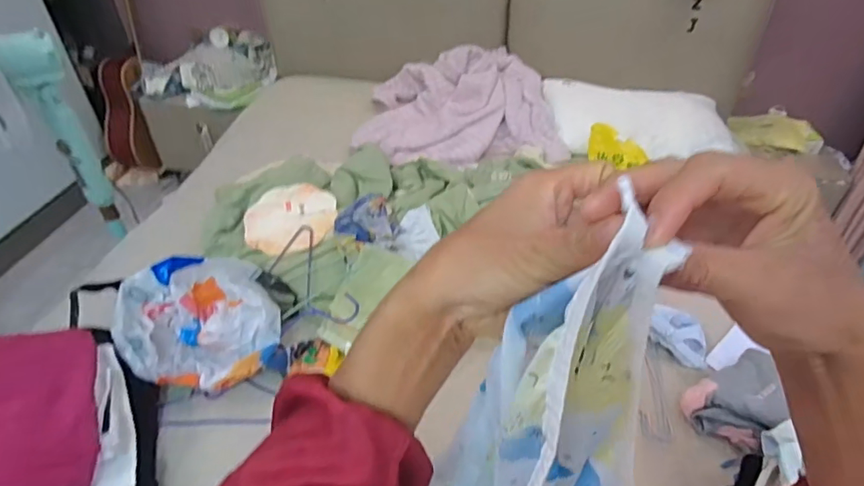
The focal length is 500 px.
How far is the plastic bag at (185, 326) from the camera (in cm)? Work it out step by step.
Edges: (111, 324), (281, 324)
Actual size: about 30.4 cm
Apparent size = 281 - 111 = 170 px
Depth = focal length * actual size / apparent size = 500 * 30.4 / 170 = 89.4 cm
